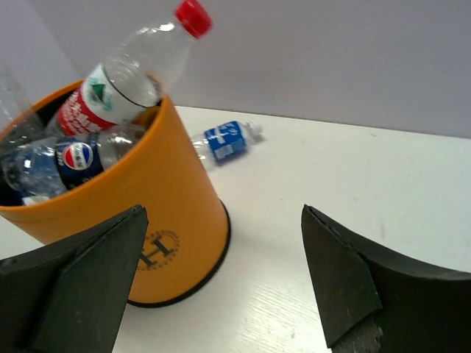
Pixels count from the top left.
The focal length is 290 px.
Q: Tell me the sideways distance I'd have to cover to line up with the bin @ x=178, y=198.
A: 6 centimeters left.
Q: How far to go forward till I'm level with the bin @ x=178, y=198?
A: Approximately 10 centimeters.
